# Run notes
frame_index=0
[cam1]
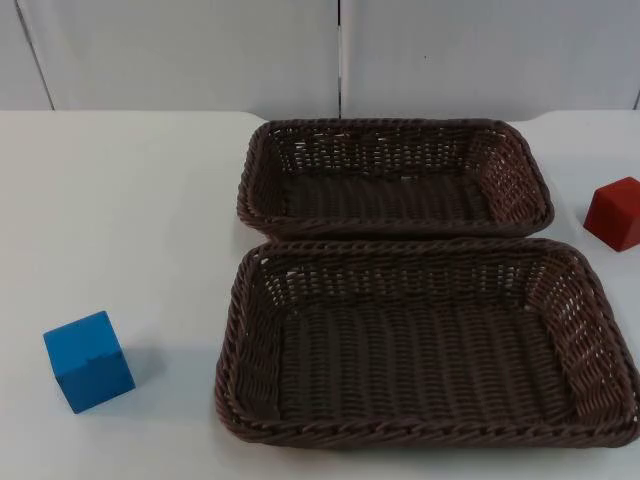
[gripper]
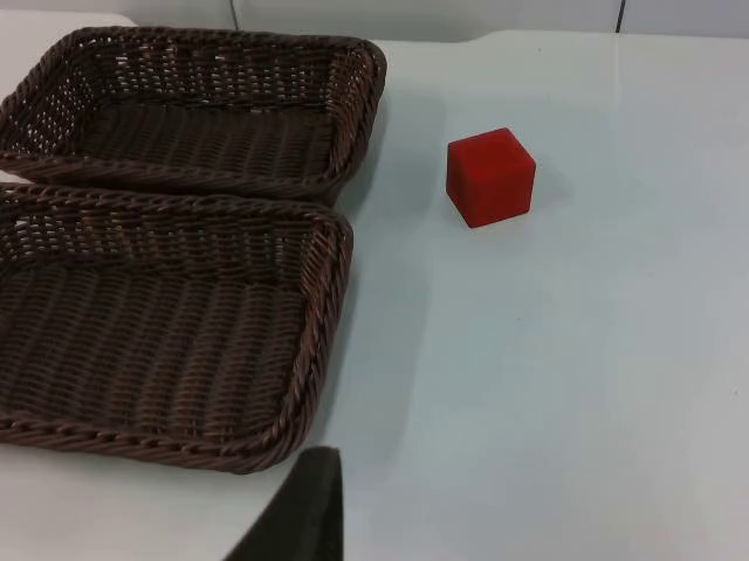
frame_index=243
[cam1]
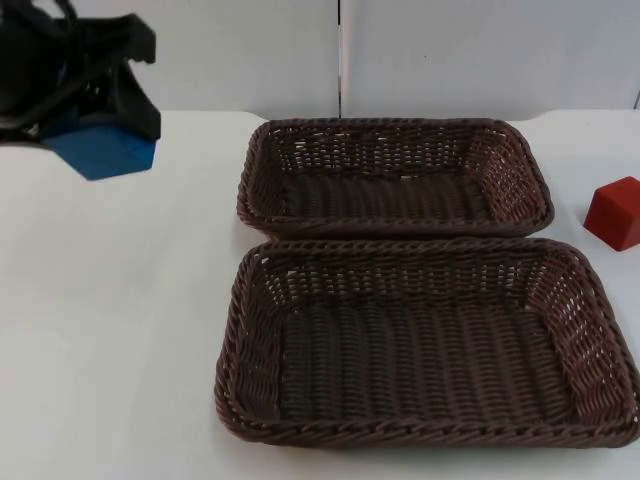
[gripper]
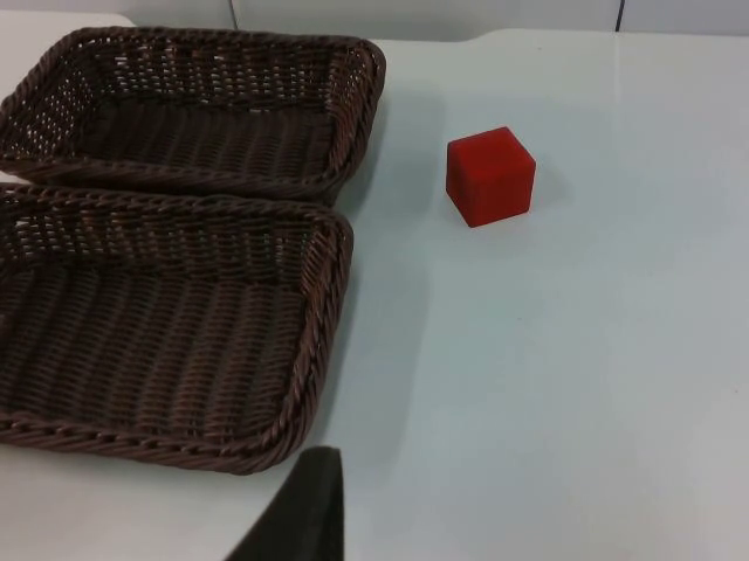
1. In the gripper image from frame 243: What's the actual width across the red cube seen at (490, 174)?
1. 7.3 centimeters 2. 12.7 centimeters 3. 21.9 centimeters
1
